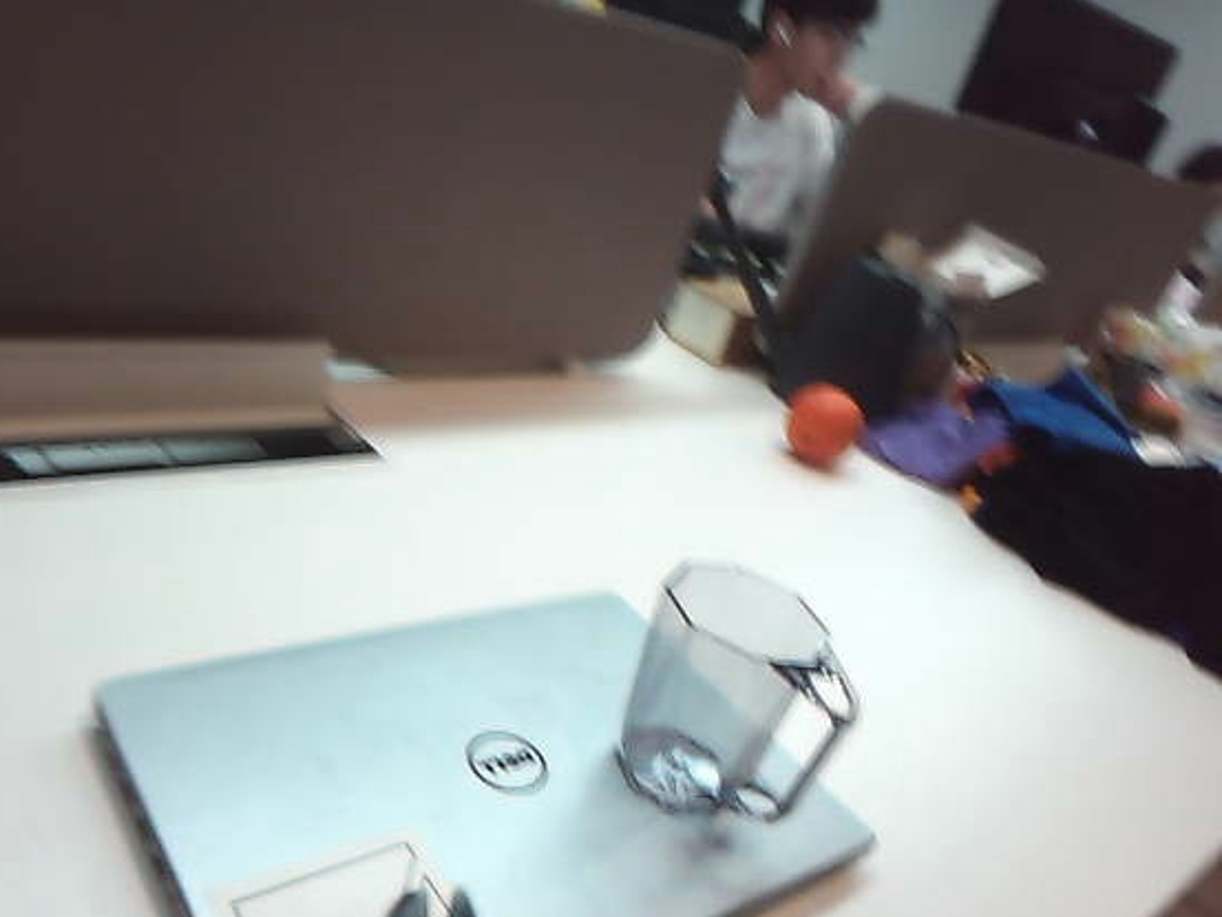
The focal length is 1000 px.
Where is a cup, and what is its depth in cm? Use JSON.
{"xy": [739, 670], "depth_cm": 43.9}
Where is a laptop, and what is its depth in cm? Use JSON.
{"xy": [458, 736], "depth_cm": 49.5}
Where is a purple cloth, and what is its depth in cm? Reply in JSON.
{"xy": [935, 443], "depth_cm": 108.3}
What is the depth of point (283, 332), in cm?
81.0
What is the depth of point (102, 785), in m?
0.439
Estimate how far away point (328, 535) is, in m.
0.663
